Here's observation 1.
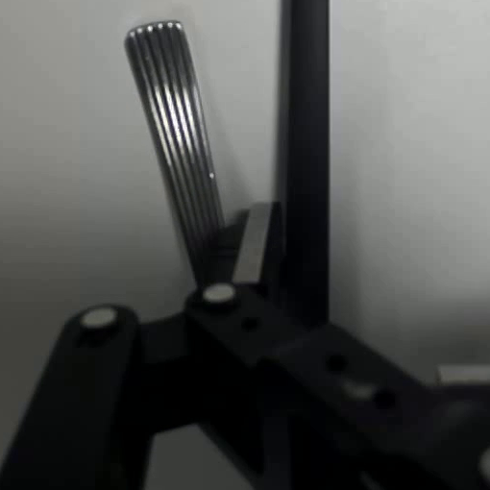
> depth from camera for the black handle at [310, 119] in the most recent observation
16.6cm
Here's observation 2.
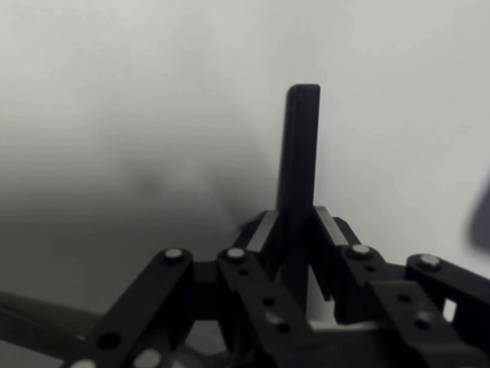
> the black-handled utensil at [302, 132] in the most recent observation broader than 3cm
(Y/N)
N
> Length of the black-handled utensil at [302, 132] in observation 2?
5.8cm
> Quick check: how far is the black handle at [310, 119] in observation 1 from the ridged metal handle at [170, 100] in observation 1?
3.4cm
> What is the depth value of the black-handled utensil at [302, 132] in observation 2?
16.3cm
